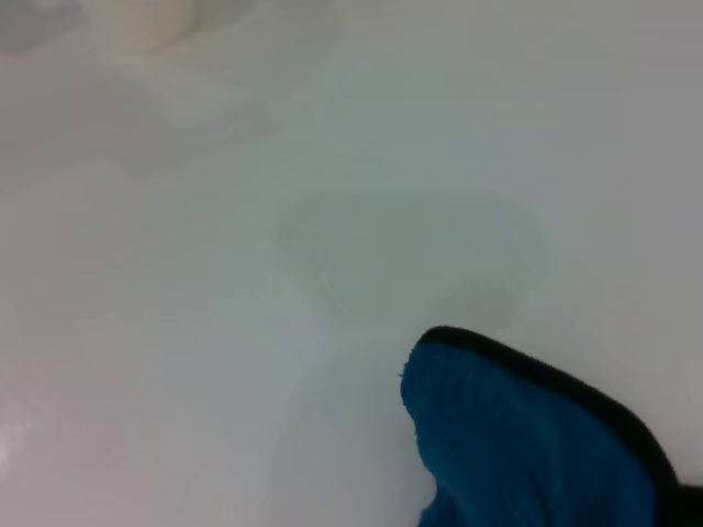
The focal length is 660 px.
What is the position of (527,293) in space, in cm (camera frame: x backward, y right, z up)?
(-26.9, 6.8, -1.2)

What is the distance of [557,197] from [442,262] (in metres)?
0.059

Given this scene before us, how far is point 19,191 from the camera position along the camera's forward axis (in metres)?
0.313

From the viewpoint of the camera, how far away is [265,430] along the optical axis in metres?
0.248

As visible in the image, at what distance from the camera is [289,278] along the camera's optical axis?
28.3 cm

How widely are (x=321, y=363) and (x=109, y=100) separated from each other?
0.589 ft

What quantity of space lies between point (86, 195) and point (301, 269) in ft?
0.360

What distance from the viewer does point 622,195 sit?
28.5 cm

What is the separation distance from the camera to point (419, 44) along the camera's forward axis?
1.102 feet

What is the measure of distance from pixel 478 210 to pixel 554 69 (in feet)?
0.286

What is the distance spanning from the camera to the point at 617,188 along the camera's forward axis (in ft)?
0.940

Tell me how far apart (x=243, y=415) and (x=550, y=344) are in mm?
120

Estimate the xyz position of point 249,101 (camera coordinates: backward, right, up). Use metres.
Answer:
(-0.327, -0.054, 0.080)

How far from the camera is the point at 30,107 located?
0.336 m

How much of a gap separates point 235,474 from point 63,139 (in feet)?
0.615

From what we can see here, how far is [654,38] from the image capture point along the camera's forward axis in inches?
12.57

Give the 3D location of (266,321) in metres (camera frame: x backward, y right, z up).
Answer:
(-0.274, -0.038, -0.023)

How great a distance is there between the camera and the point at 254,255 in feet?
0.951
